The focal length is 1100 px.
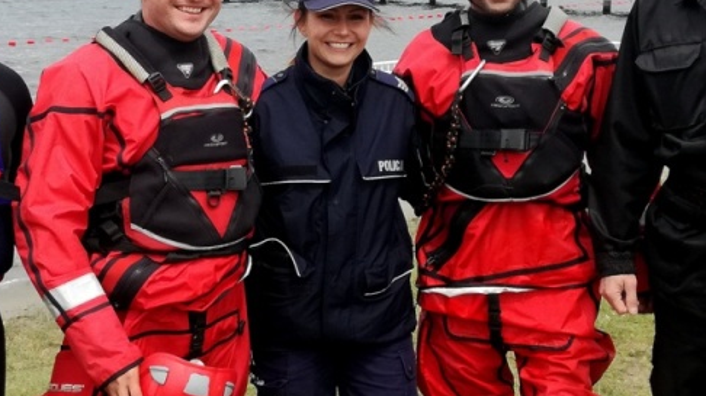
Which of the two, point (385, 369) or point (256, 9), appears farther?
point (256, 9)

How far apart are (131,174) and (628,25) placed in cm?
176

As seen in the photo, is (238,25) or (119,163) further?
(238,25)

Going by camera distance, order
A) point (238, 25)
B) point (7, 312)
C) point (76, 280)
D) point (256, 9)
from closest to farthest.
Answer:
point (76, 280) → point (7, 312) → point (238, 25) → point (256, 9)

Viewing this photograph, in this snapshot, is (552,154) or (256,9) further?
(256,9)

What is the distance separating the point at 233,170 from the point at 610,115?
1318mm

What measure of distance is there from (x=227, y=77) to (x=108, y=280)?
792mm

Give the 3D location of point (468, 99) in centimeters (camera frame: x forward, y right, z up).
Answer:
(390, 41, 35)

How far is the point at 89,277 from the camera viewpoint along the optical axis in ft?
10.8

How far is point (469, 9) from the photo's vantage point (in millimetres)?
4013

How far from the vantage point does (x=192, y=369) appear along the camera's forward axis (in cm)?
339

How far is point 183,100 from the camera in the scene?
11.6ft

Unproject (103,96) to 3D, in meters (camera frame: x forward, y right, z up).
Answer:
(3.38, -0.78, 0.32)

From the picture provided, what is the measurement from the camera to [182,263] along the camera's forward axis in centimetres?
348

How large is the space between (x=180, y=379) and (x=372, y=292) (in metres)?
0.75

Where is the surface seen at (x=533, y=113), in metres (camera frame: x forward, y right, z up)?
(3.85, 0.63, 0.30)

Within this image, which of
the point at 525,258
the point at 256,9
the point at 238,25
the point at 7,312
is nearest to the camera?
the point at 525,258

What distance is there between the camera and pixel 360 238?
3.73 meters

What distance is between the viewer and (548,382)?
3.80m

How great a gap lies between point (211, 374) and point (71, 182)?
29.0 inches

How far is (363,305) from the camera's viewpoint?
374 cm

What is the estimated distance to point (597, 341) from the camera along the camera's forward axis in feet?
13.1

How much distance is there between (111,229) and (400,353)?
1.11 metres
